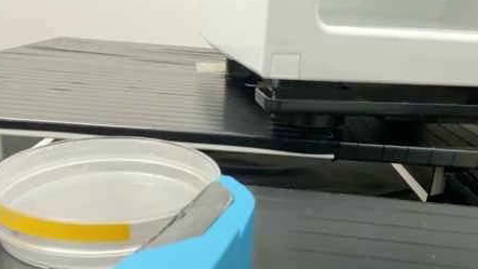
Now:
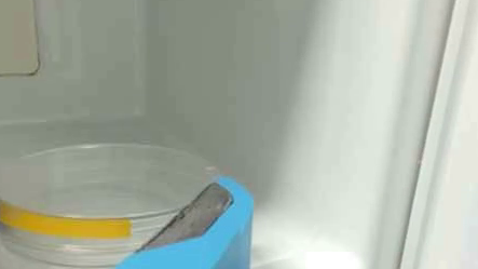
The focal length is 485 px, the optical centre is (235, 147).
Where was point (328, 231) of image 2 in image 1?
out of view
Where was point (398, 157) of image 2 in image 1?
out of view
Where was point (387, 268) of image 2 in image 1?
out of view
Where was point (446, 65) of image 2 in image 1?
out of view
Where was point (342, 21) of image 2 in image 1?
out of view
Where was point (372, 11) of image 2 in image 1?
out of view
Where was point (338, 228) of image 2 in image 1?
out of view
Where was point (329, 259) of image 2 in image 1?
out of view
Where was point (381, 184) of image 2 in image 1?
out of view
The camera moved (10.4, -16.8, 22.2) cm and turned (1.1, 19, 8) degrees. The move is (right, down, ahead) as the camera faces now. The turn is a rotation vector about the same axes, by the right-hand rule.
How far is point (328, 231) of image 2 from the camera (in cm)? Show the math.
Match in image 1: out of view, so can't triangulate
Depth: about 22.9 cm
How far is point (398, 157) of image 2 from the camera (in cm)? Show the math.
Match in image 1: out of view, so can't triangulate
Depth: about 19.4 cm
